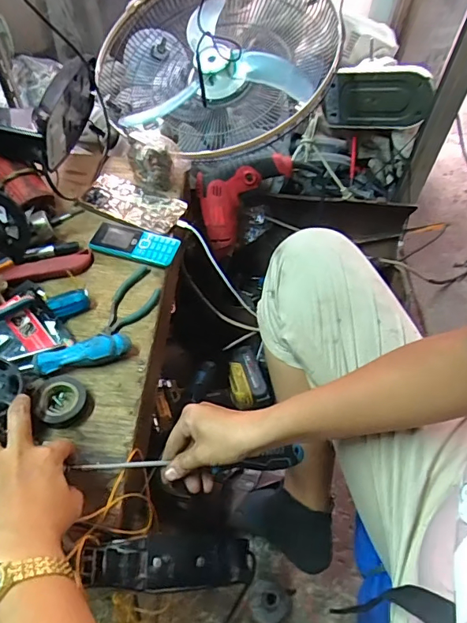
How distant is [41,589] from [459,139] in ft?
5.426

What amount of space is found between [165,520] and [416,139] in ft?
2.587

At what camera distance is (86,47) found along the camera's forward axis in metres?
1.138

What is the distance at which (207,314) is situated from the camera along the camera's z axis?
850 mm

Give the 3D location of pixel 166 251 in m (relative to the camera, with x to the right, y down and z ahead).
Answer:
(-0.097, -0.085, 0.659)

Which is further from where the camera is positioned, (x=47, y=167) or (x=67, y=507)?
(x=47, y=167)

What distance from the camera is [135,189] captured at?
0.742 meters

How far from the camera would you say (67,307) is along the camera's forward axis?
0.592m

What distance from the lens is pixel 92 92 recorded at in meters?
0.876

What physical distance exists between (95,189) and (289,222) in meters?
0.386

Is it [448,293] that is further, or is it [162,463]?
[448,293]

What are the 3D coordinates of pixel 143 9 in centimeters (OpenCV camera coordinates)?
(-18.1, -60.6, 92.3)

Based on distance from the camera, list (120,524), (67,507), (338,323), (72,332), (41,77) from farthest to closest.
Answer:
(41,77)
(72,332)
(338,323)
(120,524)
(67,507)

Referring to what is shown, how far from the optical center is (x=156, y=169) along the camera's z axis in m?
0.721

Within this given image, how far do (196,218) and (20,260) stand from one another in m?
0.310

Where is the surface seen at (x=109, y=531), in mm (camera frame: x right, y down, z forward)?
(-122, 216, 452)

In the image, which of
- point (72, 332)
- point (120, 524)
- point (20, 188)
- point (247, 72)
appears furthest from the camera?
point (247, 72)

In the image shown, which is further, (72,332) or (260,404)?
(260,404)

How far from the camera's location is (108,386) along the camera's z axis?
1.805ft

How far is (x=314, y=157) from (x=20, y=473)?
75.6cm

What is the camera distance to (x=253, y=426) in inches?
18.10

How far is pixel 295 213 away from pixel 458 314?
47.8cm

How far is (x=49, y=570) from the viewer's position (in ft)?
1.007
